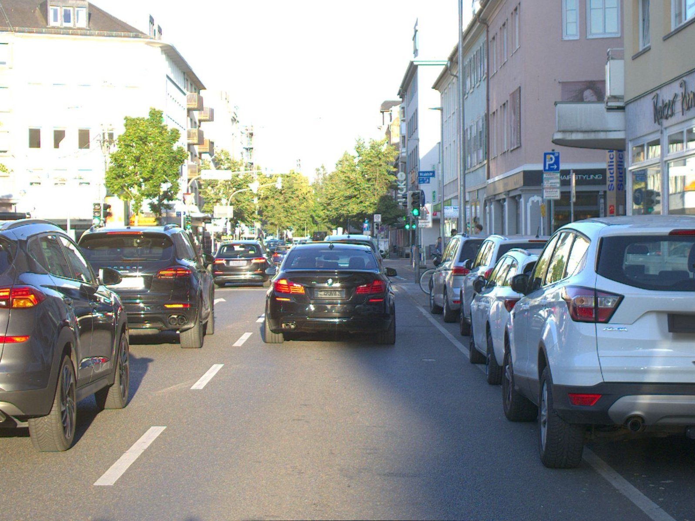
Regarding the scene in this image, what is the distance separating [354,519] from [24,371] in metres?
2.73

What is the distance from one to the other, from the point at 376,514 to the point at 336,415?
475 centimetres

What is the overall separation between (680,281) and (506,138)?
53362 mm

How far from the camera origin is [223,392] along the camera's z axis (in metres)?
15.1

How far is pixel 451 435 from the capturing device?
1172cm

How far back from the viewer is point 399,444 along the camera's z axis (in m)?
11.2

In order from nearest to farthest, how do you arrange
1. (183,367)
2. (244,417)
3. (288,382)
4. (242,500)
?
(242,500)
(244,417)
(288,382)
(183,367)

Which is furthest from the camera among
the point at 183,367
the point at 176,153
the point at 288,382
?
the point at 176,153

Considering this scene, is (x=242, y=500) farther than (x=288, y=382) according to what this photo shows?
No

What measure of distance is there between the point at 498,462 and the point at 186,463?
2166mm

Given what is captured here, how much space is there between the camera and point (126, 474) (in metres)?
9.68

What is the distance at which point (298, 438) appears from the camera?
11.6 m

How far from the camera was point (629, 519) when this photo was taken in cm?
822

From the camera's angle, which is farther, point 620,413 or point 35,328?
point 35,328

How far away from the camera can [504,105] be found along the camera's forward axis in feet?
208

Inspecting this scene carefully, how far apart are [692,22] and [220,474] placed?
850 inches

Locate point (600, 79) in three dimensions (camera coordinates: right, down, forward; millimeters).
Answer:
(8669, -6174, 51097)

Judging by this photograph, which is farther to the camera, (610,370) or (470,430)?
(470,430)

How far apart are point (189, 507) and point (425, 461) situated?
2.27m

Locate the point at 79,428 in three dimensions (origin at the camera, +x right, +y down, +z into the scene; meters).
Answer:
(-1.92, 1.20, 10.65)

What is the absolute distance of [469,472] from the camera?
9835 millimetres

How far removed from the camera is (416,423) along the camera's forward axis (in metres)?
12.5

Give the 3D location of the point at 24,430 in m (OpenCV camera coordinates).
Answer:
(-2.18, 1.14, 10.08)
